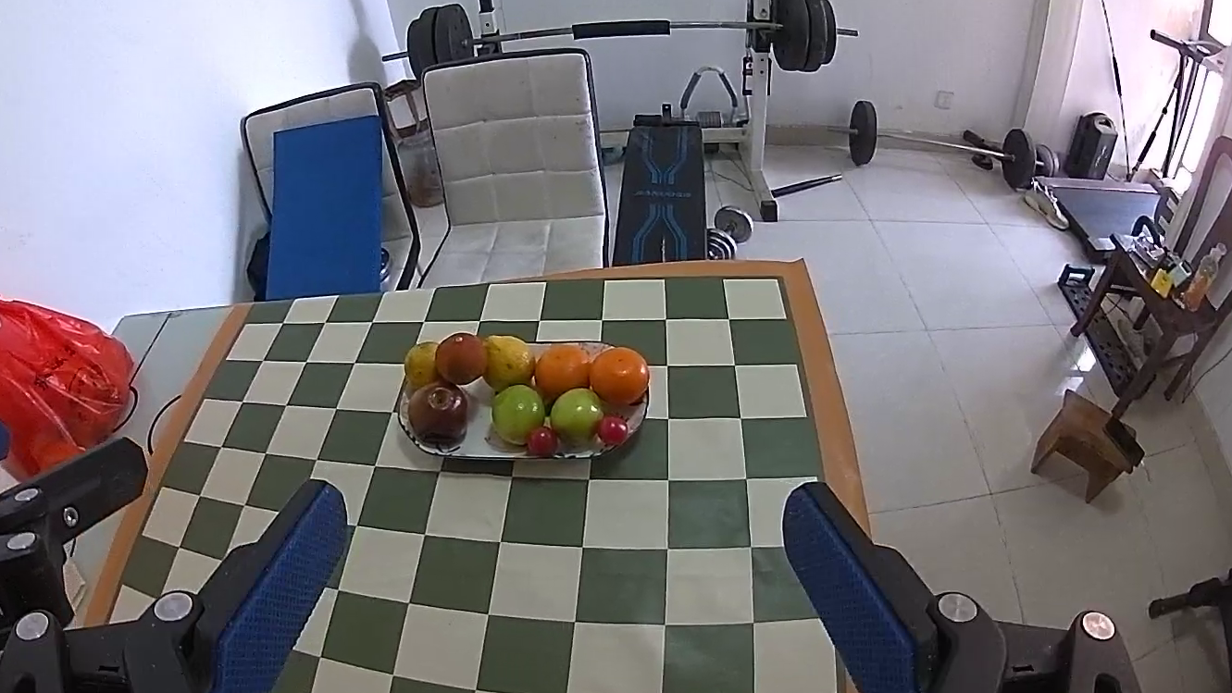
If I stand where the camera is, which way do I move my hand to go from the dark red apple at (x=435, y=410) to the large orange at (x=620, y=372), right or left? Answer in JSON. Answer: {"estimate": "right"}
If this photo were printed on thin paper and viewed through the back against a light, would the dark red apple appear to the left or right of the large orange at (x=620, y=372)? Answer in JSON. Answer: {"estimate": "right"}
